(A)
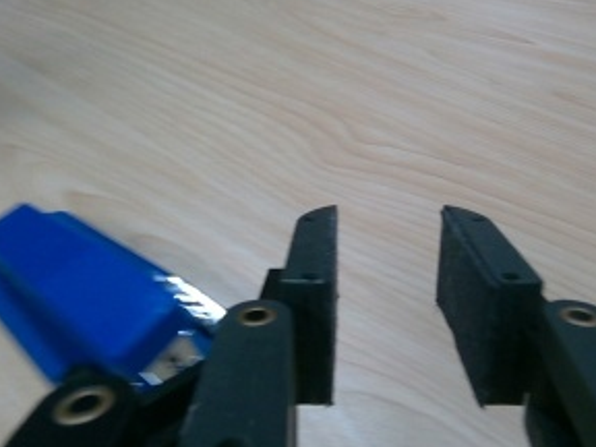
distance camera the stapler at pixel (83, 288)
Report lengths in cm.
16.8
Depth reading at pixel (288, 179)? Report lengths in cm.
23.7
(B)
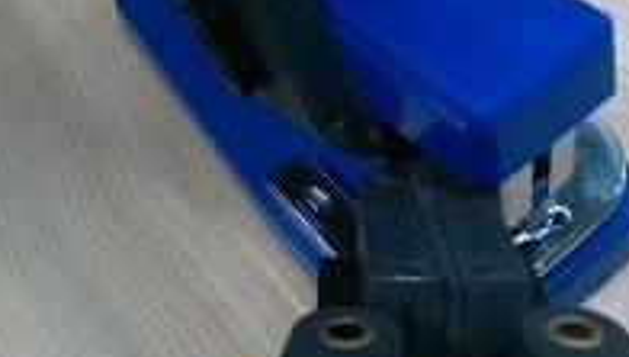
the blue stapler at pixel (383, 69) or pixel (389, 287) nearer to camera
pixel (389, 287)
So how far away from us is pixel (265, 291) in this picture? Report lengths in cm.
13.3
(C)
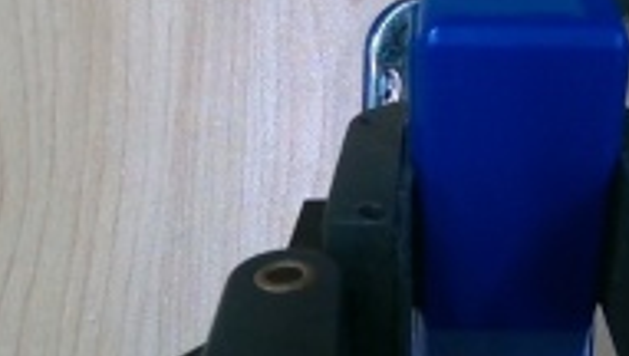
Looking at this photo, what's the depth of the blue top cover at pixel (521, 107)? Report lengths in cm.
6.9
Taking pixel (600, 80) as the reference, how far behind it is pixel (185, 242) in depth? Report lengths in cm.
12.1
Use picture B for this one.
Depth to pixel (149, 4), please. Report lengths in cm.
17.2
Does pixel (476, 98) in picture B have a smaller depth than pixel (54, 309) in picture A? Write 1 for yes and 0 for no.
1
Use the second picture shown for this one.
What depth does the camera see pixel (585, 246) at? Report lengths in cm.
11.4
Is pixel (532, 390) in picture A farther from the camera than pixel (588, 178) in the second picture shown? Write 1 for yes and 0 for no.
0
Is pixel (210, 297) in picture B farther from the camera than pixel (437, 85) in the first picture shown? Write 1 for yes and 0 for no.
0
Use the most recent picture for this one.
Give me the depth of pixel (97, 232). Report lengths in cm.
19.1
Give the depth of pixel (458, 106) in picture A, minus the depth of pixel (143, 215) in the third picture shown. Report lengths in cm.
6.9
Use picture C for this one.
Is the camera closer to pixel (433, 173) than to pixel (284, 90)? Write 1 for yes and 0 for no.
1
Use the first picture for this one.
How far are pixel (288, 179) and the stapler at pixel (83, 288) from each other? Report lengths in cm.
10.9
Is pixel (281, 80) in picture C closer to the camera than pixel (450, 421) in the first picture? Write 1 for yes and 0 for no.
0
